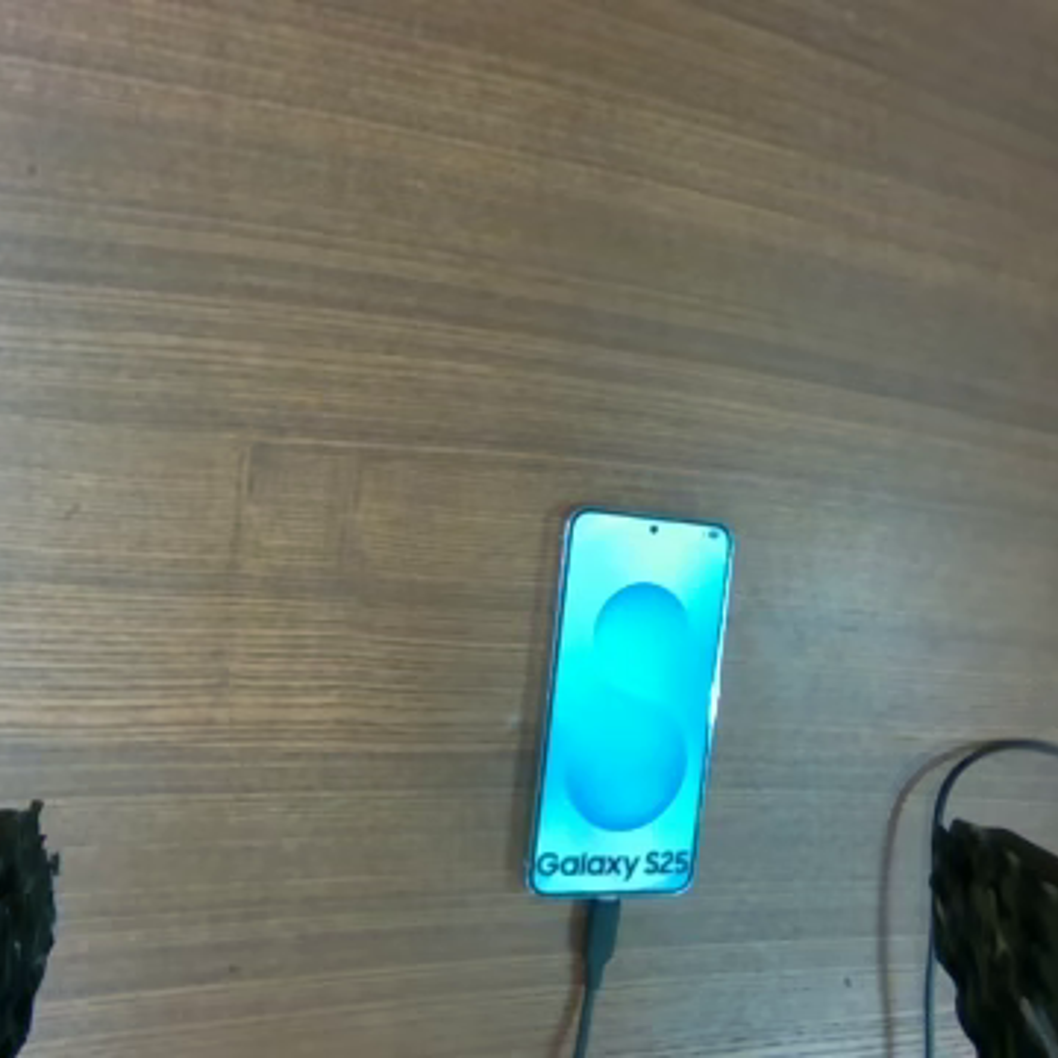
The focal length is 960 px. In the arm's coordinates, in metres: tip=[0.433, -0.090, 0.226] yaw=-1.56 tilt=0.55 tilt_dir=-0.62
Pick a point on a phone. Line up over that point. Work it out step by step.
Phone: at (645, 562)
Going straight down, the gripper lands at: (266, 615)
Error right in the picture ~ 0.140 m
Error up in the picture ~ 0.017 m
Picture right, in the arm's axes = (cos(yaw), sin(yaw)) = (cos(-1.56), sin(-1.56)) = (0.011, -1.000)
Picture up, in the arm's axes = (-sin(yaw), cos(yaw)) = (1.000, 0.011)
Move = error right * picture right + error up * picture up = 0.140 * (0.011, -1.000) + 0.017 * (1.000, 0.011) = (0.019, -0.140) m
New position = tip + move = (0.433, -0.090) + (0.019, -0.140) = (0.452, -0.230) m
Distance to move = sqrt(0.019**2 + (-0.140)**2) = 0.141 m
Already lined up (within 0.02 m)? 0.141 >= 0.02, so no
